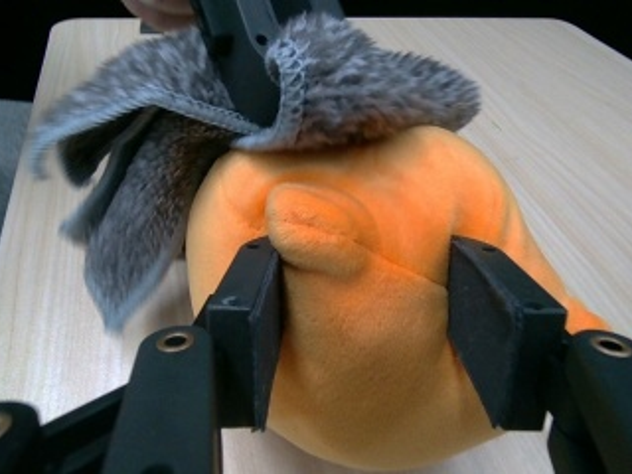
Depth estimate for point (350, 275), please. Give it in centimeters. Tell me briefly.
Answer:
Maybe 9 centimetres.
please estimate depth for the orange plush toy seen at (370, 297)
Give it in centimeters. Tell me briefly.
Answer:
About 9 centimetres from the camera.
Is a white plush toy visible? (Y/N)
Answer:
N
